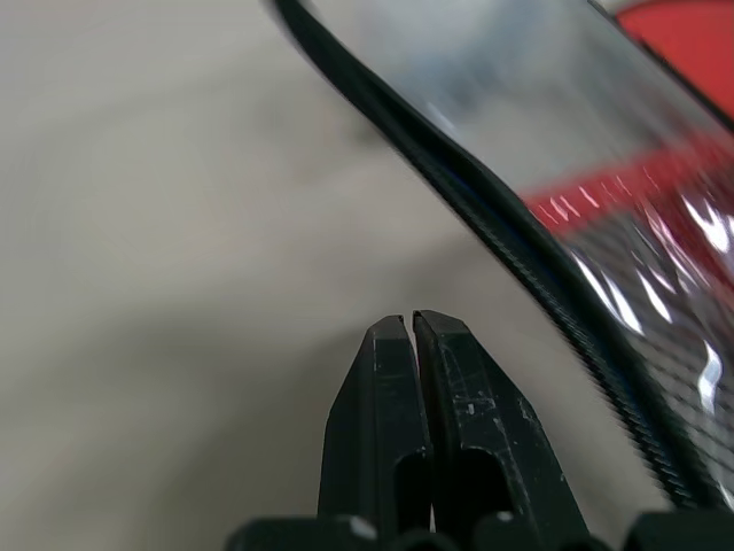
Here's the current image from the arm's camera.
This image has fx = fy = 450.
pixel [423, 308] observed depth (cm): 11
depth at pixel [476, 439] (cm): 6
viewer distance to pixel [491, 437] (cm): 6
